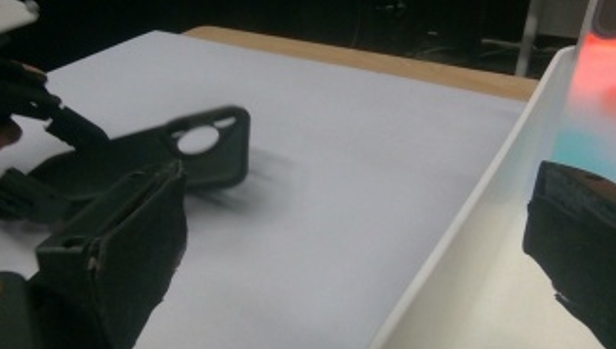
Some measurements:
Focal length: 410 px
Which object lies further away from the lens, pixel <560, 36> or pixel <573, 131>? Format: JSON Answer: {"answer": "pixel <560, 36>"}
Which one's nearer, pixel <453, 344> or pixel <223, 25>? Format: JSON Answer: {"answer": "pixel <453, 344>"}
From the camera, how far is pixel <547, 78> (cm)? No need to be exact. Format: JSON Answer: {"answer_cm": 21}
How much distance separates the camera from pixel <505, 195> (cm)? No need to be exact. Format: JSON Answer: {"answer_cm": 19}
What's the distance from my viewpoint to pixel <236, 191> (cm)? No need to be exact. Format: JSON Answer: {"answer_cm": 31}
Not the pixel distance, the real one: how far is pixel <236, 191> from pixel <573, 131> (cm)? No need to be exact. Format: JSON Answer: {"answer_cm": 24}
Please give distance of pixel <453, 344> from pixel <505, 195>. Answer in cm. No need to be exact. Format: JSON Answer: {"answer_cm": 8}
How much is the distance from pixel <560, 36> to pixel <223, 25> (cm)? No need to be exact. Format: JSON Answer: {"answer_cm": 128}
